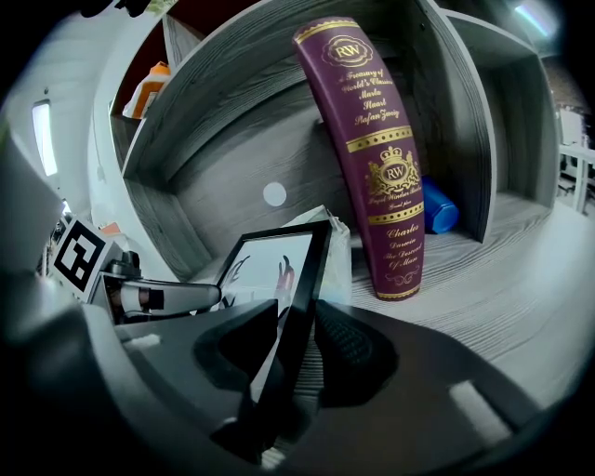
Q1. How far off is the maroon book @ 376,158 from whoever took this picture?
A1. 2.6 inches

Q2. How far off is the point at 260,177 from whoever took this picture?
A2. 10.4 inches

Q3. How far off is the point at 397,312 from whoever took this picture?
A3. 4.0 inches

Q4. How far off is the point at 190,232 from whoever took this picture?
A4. 14.5 inches

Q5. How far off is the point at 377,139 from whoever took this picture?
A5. 2.4 inches

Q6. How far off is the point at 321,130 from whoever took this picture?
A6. 7.9 inches

